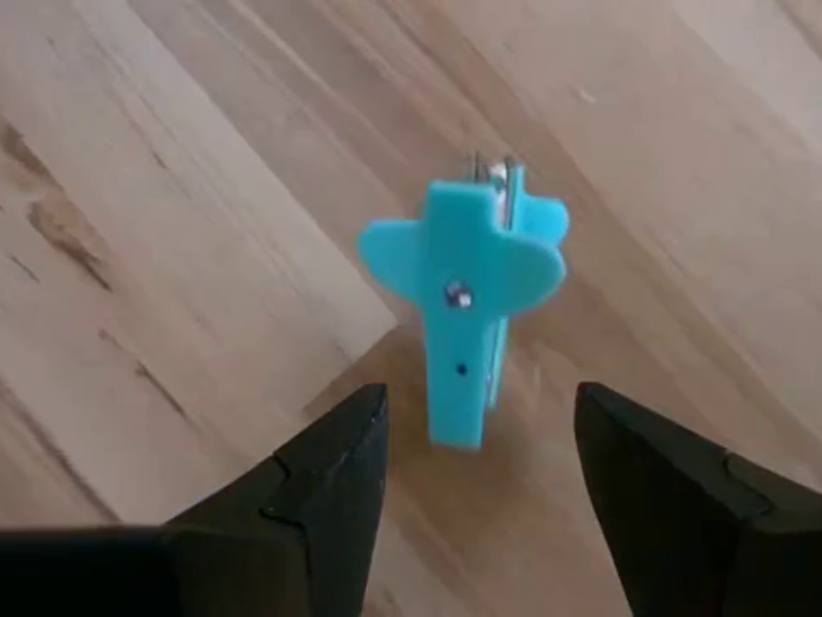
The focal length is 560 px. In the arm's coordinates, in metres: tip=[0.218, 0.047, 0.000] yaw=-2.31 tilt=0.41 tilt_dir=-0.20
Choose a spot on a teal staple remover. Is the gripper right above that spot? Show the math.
Teal staple remover: pixel (461, 290)
Going straight down, the gripper lands at: (493, 404)
Gap right in the image ≈ -0.003 m
Gap up in the image ≈ 0.021 m
Image right, in the arm's axes = (cos(yaw), sin(yaw)) = (cos(-2.31), sin(-2.31)) = (-0.674, -0.739)
Image up, in the arm's axes = (-sin(yaw), cos(yaw)) = (0.739, -0.674)
Move = gap right × image right + gap up × image up = -0.003 × (-0.674, -0.739) + 0.021 × (0.739, -0.674) = (0.018, -0.012) m
Target = tip + move = (0.218, 0.047) + (0.018, -0.012) = (0.236, 0.035) m
Distance to move = √(0.018² + (-0.012)²) = 0.022 m
Lined up (within 0.02 m)? 0.022 ≥ 0.02, so no
